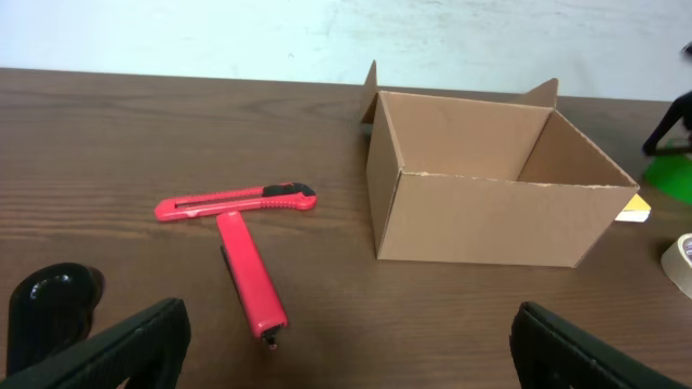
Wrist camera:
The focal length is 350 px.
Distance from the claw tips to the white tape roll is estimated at 38.0 cm.
